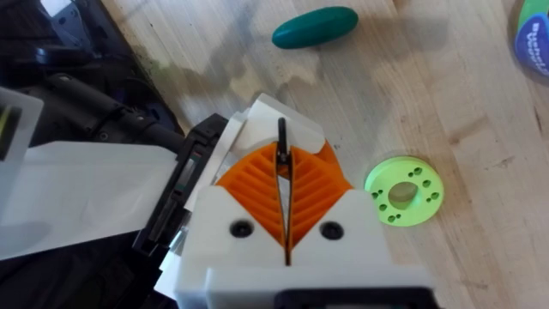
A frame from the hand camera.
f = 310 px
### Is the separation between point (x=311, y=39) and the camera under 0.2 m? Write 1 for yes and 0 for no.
0

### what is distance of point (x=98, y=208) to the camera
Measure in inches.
roughly 6.6 in

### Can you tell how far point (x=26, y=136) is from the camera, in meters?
roughly 0.121 m

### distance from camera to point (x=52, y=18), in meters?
roughly 0.362 m

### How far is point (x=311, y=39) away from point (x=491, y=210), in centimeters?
roughly 29.6 cm

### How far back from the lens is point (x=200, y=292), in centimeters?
roughly 10.0 cm

